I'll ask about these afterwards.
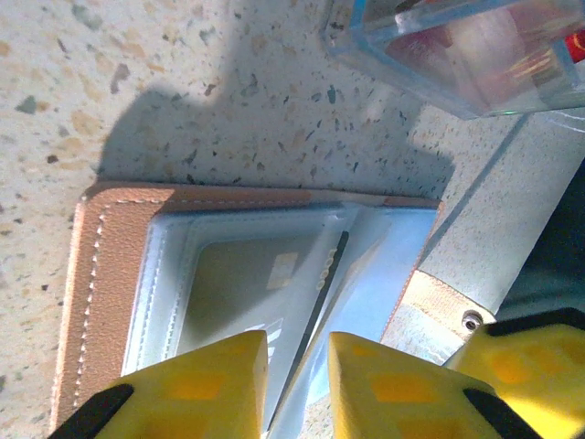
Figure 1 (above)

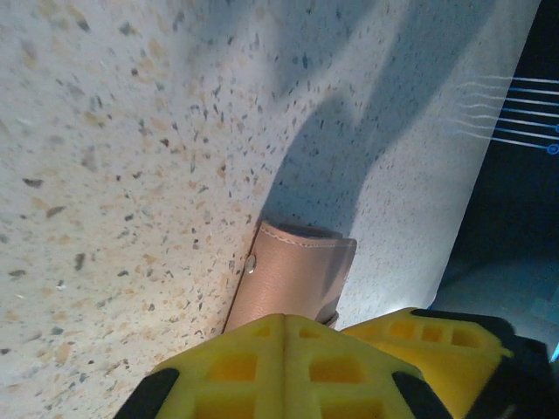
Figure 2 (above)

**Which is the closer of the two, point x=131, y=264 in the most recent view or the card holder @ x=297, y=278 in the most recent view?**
point x=131, y=264 in the most recent view

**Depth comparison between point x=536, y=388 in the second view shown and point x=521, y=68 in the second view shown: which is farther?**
point x=521, y=68 in the second view shown

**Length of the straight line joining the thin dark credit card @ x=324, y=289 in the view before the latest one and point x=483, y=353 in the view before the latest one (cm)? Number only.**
5.2

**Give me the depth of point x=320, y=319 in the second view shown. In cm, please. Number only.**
16.2

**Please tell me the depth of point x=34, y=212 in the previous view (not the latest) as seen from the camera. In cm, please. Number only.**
5.9

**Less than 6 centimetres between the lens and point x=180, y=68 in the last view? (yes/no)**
no

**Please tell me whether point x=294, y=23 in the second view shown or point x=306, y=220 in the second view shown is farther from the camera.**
point x=306, y=220 in the second view shown

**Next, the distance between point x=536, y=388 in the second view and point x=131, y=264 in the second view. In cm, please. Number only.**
13.7

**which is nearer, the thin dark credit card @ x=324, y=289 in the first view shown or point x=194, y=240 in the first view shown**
point x=194, y=240 in the first view shown

